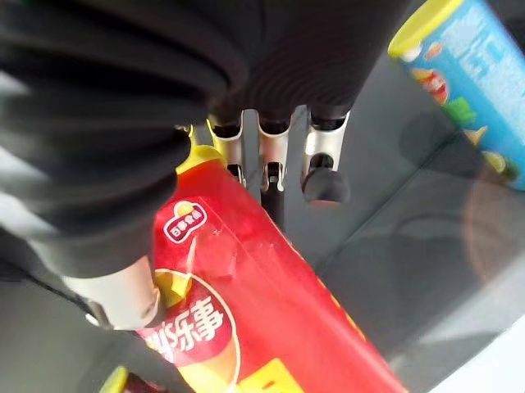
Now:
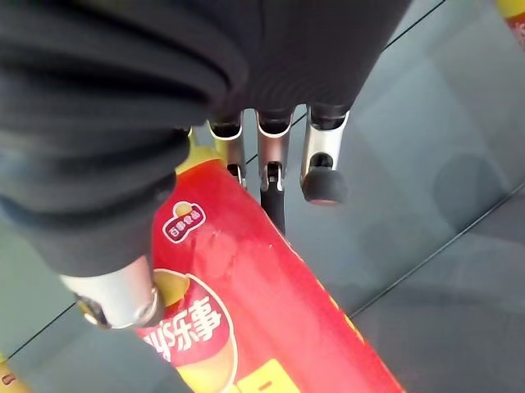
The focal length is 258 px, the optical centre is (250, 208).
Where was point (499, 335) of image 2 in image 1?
[448, 230]
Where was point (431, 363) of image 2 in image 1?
[408, 252]
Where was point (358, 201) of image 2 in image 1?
[353, 153]
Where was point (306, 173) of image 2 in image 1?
on the gripper
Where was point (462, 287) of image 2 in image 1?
[429, 201]
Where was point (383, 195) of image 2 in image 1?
[371, 145]
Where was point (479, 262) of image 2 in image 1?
[442, 181]
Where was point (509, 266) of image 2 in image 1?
[460, 183]
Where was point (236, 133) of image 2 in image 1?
on the gripper
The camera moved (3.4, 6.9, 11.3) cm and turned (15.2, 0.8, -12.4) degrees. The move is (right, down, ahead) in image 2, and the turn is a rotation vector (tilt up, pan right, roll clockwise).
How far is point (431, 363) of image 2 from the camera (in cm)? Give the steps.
Match in image 1: (408, 252)
Lens distortion: small
With the camera's turn undone = (408, 252) rotated by (-15.2, -0.8, 12.4) degrees = (397, 364)
Parallax in x = 397 - 431 = -34 px
Pixels from centre = 397 - 250 = 147 px
Depth = (focal length * move right - pixels from centre * move ahead) / parallax = (258 * 3.4 - 147 * 11.3) / (-34) = (877.2 - 1661.1) / (-34) = -783.9 / (-34) = 23.1 cm
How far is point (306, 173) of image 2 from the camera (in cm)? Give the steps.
Match in image 1: it moves with the camera, so can't triangulate
Depth by eye: about 14.7 cm
